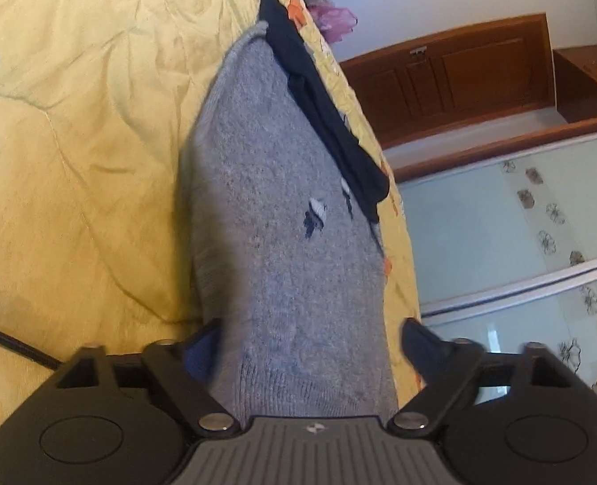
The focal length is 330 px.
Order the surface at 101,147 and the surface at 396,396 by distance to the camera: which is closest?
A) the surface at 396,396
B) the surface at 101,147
B)
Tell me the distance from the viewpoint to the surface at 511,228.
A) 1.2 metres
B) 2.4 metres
A)
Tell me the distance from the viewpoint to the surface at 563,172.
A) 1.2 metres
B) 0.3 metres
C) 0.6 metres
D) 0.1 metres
A)
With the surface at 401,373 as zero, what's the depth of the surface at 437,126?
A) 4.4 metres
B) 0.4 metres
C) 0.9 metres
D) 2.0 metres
D)
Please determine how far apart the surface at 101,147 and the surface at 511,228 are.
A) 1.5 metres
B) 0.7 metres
A)
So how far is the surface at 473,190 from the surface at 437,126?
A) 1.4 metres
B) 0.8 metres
A)
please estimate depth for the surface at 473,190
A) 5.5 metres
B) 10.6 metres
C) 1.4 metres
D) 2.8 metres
C)
